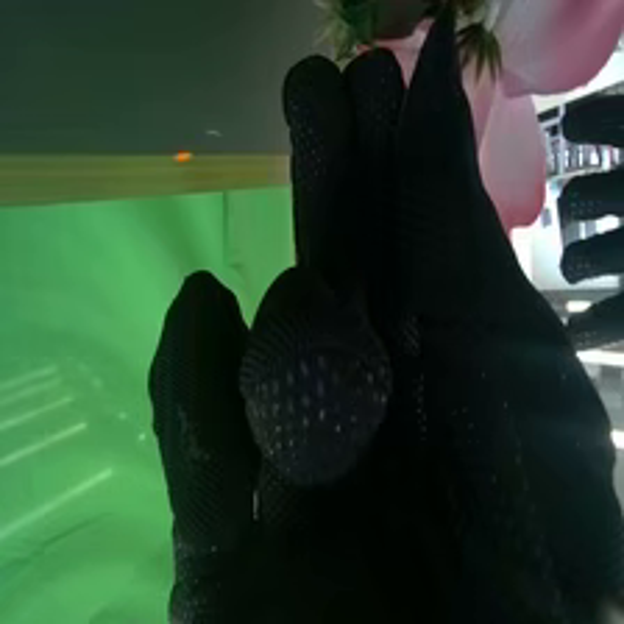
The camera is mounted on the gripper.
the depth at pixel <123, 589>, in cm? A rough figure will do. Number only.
84
